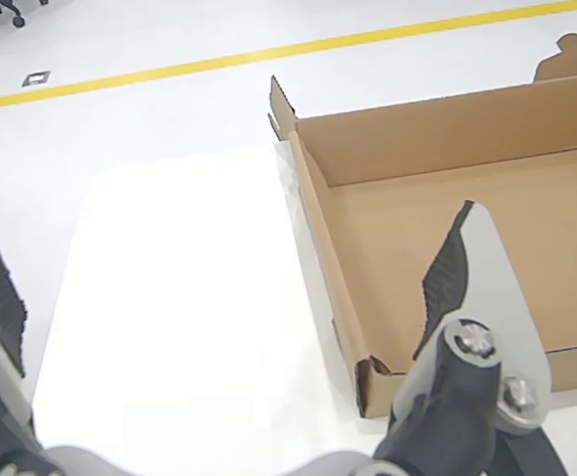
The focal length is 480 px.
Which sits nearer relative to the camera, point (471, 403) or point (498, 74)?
point (471, 403)

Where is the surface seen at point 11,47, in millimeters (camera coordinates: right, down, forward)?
(-1521, -1044, 2342)

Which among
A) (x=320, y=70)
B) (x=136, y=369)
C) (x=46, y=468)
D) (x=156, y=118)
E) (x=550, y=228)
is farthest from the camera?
(x=320, y=70)

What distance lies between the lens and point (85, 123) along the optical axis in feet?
5.877

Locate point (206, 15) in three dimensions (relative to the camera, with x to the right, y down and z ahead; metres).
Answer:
(-0.415, -1.168, 2.384)

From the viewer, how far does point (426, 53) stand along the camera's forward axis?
6.456ft

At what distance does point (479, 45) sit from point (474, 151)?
5.899 feet

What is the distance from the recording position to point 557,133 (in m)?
0.447

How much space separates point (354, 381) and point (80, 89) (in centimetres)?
206.9

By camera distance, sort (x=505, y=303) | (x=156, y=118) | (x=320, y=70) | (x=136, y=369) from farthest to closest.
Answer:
(x=320, y=70), (x=156, y=118), (x=136, y=369), (x=505, y=303)

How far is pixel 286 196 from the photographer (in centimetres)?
44.9

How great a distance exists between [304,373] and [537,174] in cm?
26.8

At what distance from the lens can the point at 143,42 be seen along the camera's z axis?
224.0cm

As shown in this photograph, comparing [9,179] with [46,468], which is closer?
[46,468]

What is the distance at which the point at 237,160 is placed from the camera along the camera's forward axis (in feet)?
1.582

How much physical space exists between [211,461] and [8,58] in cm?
266.9

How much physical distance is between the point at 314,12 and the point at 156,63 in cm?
82.7

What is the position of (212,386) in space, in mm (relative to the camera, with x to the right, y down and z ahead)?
(-50, 98, 328)

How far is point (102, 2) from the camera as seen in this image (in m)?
2.647

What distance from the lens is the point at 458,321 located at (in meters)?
0.091

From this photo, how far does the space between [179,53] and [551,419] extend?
2.174 metres

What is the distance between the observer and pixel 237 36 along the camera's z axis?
2201mm

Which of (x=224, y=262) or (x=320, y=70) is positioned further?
(x=320, y=70)
